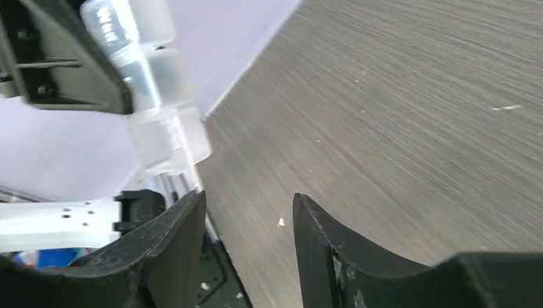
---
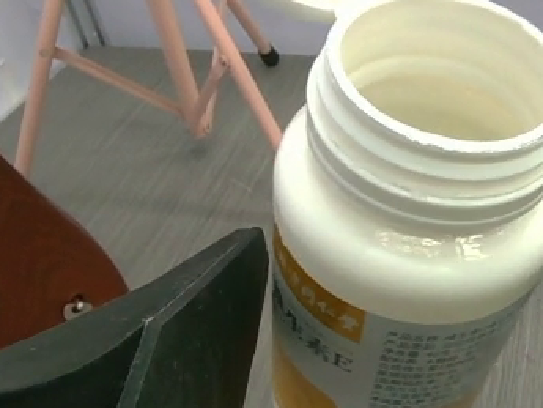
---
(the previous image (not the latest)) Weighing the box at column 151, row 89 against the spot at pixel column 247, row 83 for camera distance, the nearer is the box at column 151, row 89.
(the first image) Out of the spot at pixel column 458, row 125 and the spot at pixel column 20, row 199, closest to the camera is the spot at pixel column 458, row 125.
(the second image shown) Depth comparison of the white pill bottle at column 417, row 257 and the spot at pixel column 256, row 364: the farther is the spot at pixel column 256, row 364.
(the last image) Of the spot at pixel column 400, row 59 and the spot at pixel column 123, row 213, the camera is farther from the spot at pixel column 123, row 213.
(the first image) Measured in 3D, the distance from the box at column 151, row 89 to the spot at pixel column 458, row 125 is 35.1 cm.
